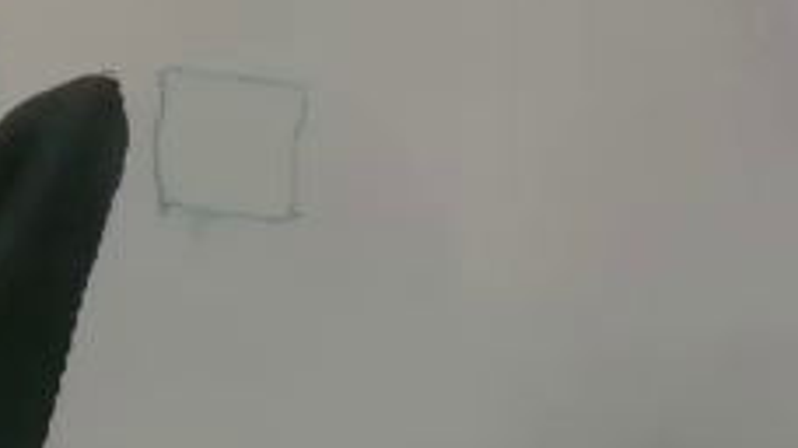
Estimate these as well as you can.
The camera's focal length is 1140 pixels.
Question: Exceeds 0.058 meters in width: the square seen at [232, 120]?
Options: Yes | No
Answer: No

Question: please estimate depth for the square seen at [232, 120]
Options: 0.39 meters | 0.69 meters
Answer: 0.39 meters

